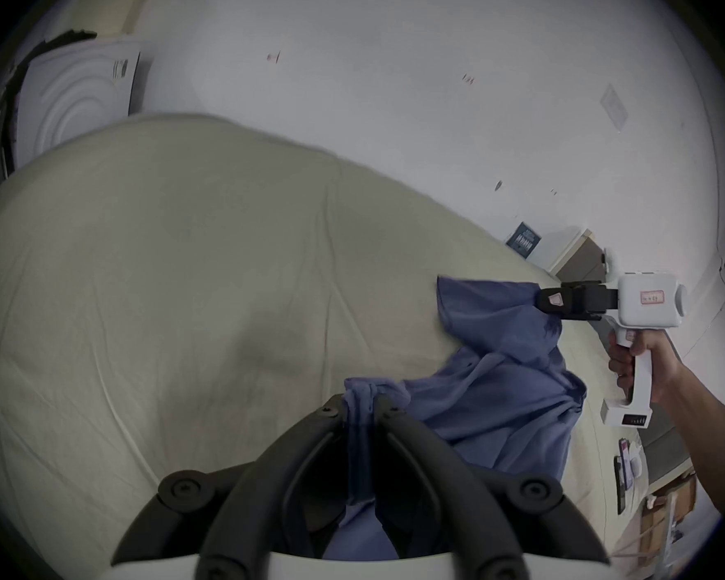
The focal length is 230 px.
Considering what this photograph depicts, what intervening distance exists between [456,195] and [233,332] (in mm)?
931

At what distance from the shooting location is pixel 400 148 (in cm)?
73.5

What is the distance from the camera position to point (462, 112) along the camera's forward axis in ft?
2.053

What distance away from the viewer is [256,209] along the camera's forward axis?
256 millimetres

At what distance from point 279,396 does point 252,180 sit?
0.316 meters

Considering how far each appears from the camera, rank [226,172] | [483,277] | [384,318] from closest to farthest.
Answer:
[384,318], [226,172], [483,277]

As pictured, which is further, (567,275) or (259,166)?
(567,275)

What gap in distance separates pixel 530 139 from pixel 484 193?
0.322m

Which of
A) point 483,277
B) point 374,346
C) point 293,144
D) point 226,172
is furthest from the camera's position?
point 293,144

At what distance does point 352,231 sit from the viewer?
12.38 inches

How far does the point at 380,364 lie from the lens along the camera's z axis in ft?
0.591

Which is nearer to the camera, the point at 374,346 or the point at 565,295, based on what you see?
the point at 374,346

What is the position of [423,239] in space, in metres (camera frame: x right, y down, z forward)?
(0.111, -0.094, 0.414)

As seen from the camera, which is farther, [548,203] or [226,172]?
[548,203]

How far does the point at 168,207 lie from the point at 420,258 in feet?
1.139

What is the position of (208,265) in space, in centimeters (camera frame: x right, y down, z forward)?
(-13.2, -2.2, 17.1)

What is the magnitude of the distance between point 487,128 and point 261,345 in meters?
0.976

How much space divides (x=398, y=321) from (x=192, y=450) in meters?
0.199

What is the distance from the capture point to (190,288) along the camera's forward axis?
5.89 inches

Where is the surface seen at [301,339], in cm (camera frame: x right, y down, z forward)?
(-4.5, 3.7, 16.7)

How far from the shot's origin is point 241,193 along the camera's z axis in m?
0.271

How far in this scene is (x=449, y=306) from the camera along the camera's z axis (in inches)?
10.47

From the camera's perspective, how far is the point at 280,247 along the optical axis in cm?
22.8
